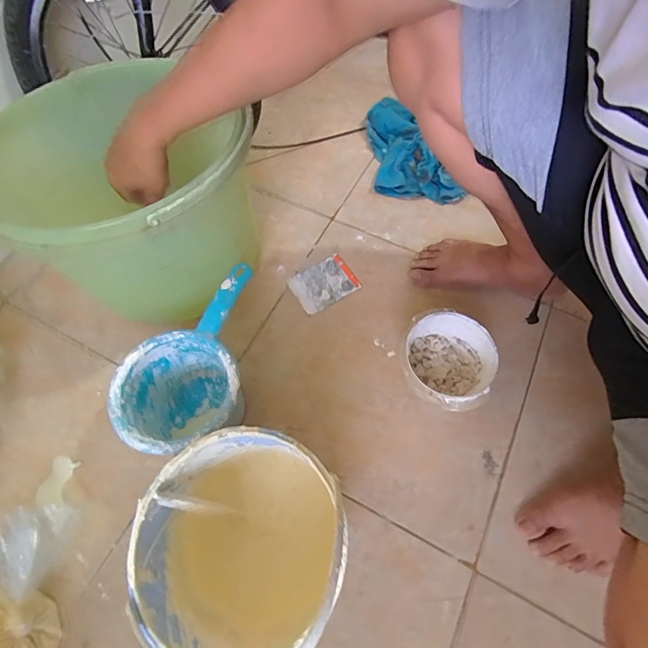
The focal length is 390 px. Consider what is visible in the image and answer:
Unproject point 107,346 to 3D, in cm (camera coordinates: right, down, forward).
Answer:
(-33.0, 3.3, 60.3)

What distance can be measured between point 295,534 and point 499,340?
404 mm

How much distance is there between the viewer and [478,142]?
1.209 ft

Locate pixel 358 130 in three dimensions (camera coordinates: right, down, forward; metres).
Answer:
(0.075, -0.418, 0.816)

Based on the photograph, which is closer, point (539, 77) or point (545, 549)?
point (539, 77)

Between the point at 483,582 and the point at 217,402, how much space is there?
40.6 cm

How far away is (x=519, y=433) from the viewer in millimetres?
547

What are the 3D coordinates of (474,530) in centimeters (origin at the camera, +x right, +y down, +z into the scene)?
(18.8, 25.7, 49.4)

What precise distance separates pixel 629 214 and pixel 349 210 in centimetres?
49.6

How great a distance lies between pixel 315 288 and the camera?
2.118 ft

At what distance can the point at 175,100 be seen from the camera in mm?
398

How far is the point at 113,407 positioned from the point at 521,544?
0.513 metres

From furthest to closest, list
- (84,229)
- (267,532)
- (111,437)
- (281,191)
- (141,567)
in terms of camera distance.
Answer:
(281,191) > (111,437) > (267,532) > (84,229) > (141,567)

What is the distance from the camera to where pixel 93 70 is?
47.6cm

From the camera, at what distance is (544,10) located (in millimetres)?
306

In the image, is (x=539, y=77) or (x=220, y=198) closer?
(x=539, y=77)

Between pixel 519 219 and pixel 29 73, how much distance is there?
74.6 centimetres

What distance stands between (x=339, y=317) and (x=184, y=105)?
355mm

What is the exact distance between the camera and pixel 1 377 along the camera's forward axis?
571 mm

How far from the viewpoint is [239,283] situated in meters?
0.517

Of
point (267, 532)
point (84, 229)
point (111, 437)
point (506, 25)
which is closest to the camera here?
point (506, 25)

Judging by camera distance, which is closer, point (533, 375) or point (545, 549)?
point (545, 549)

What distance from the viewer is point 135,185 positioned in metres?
0.478
